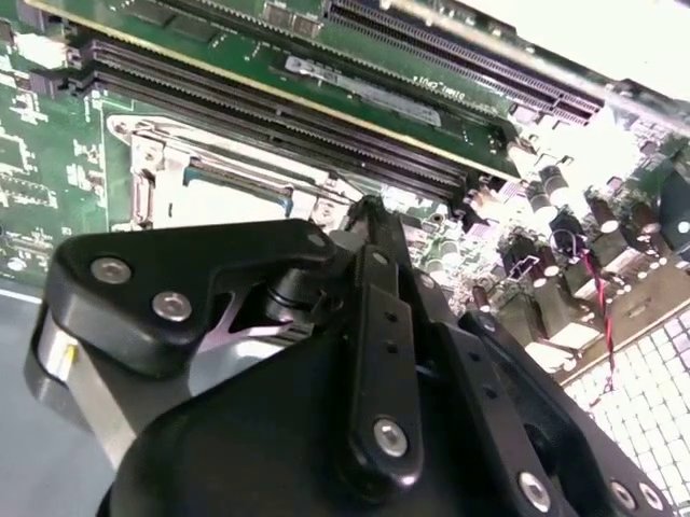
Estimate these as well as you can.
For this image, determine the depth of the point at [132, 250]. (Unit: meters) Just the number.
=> 0.081
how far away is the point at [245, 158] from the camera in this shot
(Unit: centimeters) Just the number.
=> 16.0
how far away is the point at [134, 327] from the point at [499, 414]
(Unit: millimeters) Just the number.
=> 66
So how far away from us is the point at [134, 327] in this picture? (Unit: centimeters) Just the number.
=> 6.8
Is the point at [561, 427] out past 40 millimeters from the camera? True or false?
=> true
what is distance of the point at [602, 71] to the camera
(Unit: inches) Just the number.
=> 2.5
